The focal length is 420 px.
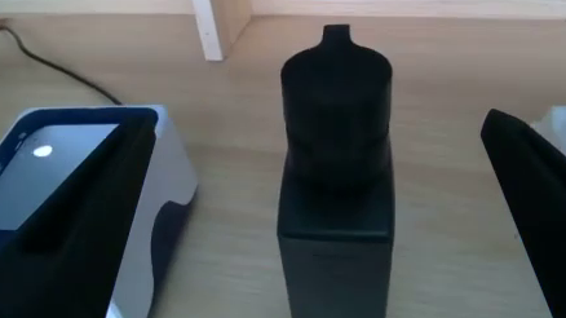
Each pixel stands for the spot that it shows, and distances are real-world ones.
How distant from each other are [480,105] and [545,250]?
245 mm

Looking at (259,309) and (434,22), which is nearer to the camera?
(259,309)

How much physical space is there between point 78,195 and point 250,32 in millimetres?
379

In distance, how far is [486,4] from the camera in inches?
15.85

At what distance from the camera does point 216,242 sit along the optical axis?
25.2cm

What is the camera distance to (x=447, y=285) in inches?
8.45

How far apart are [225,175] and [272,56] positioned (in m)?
0.156

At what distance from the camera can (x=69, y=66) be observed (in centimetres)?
42.6

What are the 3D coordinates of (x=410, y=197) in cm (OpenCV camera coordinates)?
(7.8, 2.3, 25.7)

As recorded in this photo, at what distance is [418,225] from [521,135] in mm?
146

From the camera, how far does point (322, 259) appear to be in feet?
0.429

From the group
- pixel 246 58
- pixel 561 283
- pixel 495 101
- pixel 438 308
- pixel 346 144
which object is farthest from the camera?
pixel 246 58

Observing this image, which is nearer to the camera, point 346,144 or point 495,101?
point 346,144

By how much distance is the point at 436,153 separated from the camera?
281 millimetres

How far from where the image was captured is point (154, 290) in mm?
232

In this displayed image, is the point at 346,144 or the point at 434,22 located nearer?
the point at 346,144

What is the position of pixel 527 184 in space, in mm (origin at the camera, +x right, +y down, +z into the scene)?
(58, 6, 98)

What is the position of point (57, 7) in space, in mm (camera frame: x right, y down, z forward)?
(-279, -188, 515)

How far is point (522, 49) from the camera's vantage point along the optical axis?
354 millimetres

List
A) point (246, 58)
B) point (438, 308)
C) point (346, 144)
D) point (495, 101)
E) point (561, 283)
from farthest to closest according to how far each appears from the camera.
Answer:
point (246, 58), point (495, 101), point (438, 308), point (346, 144), point (561, 283)

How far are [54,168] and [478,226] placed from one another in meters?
0.237

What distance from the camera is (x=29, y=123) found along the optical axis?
0.821ft

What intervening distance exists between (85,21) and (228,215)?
14.40 inches
